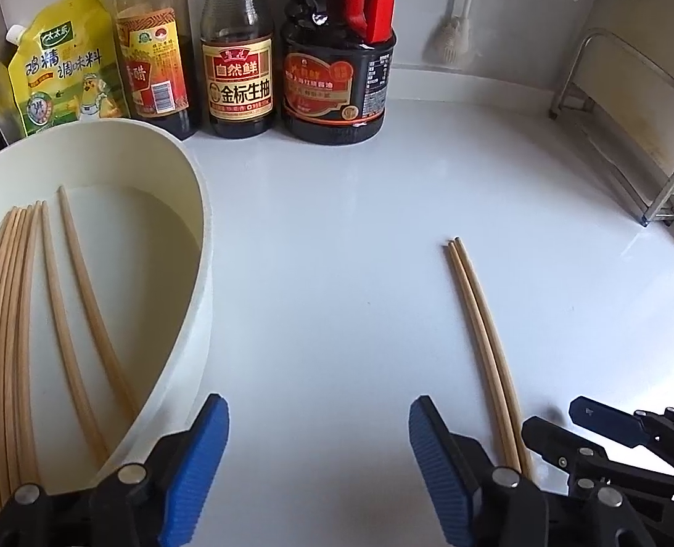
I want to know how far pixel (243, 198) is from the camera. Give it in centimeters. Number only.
28.6
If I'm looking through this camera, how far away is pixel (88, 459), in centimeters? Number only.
13.9
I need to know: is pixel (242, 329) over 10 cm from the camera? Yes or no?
yes
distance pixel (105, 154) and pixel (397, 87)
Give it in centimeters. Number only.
32.0
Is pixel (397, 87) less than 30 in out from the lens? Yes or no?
yes
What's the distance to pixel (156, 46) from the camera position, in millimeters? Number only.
244
